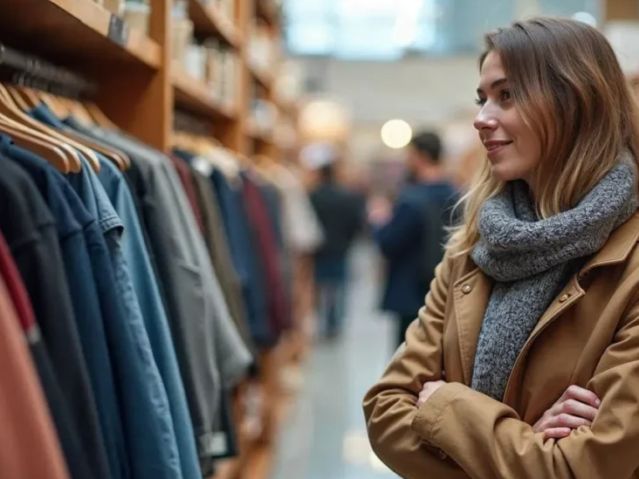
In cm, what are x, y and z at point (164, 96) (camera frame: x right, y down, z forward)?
(-49, -45, 275)

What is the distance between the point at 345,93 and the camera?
601 inches

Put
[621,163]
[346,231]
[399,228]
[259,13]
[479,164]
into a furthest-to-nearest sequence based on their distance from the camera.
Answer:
[346,231] > [259,13] > [399,228] > [479,164] > [621,163]

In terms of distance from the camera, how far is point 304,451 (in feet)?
17.5

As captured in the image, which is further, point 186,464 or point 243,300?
point 243,300

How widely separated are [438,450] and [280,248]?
11.9 feet

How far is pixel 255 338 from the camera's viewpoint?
3693 millimetres

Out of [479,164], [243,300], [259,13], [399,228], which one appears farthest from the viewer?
[259,13]

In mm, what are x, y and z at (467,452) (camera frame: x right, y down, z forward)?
(264, 381, 1530)

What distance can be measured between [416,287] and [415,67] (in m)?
11.2

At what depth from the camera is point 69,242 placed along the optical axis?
1.49 m

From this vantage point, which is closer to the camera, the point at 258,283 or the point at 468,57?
the point at 258,283

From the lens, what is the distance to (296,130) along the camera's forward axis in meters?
10.3

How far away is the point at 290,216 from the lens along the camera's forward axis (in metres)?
7.45

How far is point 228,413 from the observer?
2.47 meters

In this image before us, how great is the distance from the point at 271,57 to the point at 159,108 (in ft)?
11.5

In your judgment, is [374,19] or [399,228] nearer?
[399,228]

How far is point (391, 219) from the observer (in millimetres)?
4503

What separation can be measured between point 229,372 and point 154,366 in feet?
2.78

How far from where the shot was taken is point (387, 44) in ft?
49.1

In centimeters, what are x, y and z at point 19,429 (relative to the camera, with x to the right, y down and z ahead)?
(-36, 23, 105)

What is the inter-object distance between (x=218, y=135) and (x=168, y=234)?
2.40m

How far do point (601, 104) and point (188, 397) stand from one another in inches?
45.9
